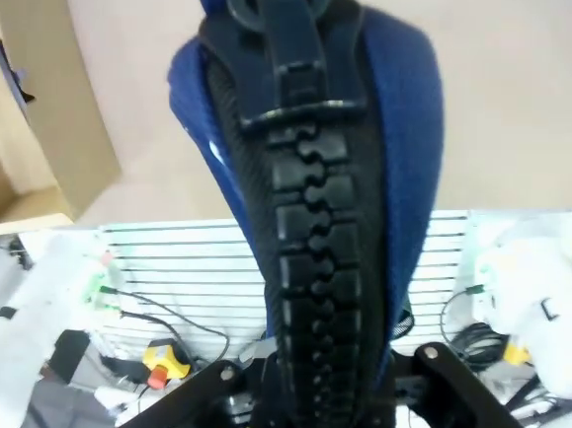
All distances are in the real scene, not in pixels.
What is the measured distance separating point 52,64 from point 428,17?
0.972ft

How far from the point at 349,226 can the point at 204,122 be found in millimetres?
35

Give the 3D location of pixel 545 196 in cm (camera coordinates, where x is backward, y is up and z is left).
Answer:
(-28.6, 2.0, -25.7)

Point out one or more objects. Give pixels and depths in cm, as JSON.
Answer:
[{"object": "blue case", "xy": [406, 132], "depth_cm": 6.3}]

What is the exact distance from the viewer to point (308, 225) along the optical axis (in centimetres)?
6.1

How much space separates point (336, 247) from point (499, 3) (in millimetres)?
268

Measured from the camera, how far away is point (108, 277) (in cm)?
60.7

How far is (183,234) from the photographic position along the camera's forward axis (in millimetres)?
552

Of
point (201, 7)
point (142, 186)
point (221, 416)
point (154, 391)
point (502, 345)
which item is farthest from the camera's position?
point (154, 391)

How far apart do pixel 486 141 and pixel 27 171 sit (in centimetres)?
48.2

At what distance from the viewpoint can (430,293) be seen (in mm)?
555

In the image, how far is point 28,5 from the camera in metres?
0.189

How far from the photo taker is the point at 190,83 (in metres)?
0.070

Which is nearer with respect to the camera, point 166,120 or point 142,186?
point 166,120

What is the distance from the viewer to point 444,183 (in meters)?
0.297

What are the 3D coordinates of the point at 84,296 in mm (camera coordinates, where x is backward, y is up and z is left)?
(-555, -144, 363)

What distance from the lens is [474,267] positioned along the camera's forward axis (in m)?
0.491

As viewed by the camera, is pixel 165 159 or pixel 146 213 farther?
pixel 146 213
